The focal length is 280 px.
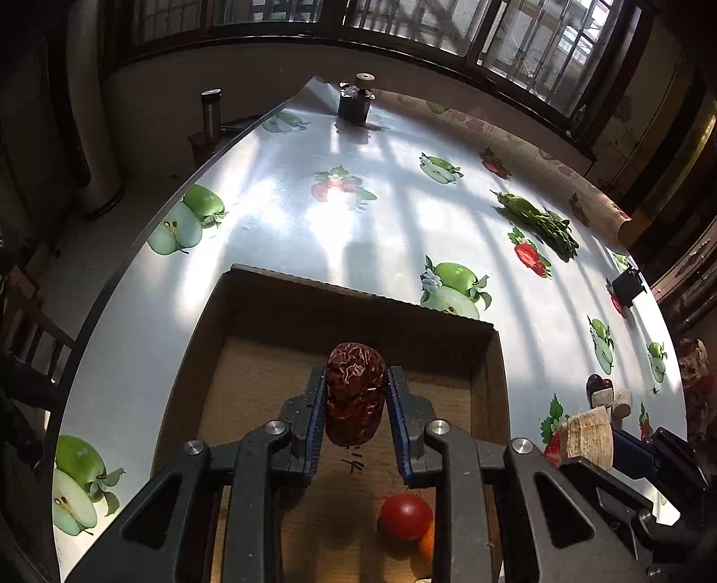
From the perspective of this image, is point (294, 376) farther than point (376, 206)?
No

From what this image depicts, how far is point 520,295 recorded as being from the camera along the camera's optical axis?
0.273 metres

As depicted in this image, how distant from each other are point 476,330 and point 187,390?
0.666 feet

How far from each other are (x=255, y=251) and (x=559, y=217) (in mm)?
557

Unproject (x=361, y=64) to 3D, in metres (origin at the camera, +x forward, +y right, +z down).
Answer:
(0.788, 0.018, -0.938)

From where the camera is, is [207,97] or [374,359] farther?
[207,97]

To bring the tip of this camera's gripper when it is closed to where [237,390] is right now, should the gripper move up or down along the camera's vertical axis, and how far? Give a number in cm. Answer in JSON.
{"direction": "down", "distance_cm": 2.4}

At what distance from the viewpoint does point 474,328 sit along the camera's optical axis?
19.4 cm

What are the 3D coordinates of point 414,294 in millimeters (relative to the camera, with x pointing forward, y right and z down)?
(241, 50, -7)

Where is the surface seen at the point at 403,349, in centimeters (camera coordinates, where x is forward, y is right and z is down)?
(20.4, 3.4, 3.5)

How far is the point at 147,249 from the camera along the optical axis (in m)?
0.177

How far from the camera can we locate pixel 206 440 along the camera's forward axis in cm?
14.2

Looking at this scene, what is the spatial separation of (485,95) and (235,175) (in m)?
1.106

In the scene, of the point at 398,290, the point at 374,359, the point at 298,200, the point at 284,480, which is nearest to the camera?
the point at 284,480

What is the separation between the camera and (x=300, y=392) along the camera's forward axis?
173 millimetres

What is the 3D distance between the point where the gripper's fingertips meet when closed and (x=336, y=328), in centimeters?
7.3

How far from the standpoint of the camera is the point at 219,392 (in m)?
0.161

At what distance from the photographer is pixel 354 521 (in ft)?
0.434

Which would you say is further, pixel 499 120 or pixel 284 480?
pixel 499 120

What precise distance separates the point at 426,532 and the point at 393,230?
268mm

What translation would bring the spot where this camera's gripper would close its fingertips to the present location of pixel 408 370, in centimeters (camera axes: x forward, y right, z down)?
(6.6, 3.8, 1.5)

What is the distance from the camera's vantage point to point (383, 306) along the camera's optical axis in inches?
7.24

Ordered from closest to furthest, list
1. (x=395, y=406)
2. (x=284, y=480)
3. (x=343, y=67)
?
(x=284, y=480), (x=395, y=406), (x=343, y=67)

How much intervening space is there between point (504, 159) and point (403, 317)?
0.514 m

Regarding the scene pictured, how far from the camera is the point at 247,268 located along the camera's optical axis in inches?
6.78

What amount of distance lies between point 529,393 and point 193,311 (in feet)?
0.976

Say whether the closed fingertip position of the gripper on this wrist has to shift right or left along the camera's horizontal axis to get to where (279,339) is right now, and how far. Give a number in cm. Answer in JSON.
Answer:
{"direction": "left", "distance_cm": 5.5}
